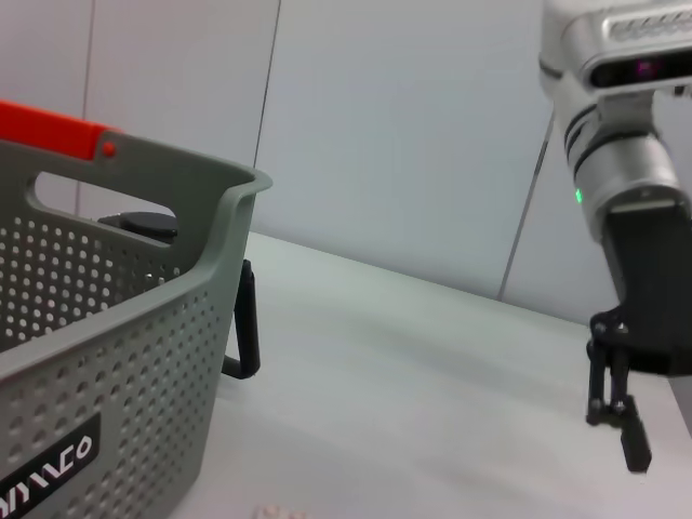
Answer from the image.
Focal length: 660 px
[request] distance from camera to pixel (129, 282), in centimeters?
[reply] 42.9 centimeters
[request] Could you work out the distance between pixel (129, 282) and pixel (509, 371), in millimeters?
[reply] 397 millimeters
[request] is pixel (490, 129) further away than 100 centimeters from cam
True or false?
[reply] false
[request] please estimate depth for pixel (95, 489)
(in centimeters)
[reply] 27.1 centimeters
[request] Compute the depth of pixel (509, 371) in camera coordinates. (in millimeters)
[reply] 662 millimeters
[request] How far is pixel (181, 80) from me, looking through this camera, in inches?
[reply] 36.6 inches
